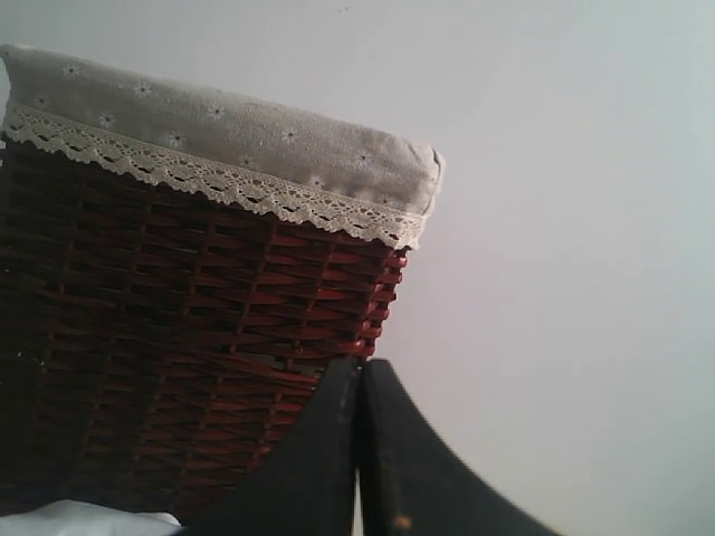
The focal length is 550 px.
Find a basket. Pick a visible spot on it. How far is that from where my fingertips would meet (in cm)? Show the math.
Where the fingertips would meet: pixel (353, 393), depth ≈ 12.0 cm
Basket: pixel (169, 336), depth ≈ 39.3 cm
Forward = object depth − fingertip depth = 39.3 − 12.0 = 27.3 cm
Right of the fingertips ≈ -13.2 cm
Down from the fingertips ≈ 3.2 cm
Total distance = √(forward² + right² + down²) = √(27.3² + (-13.2)² + 3.2²) = 30.5 cm
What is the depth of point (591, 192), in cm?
64.0
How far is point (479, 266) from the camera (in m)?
0.660
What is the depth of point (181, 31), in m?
0.618
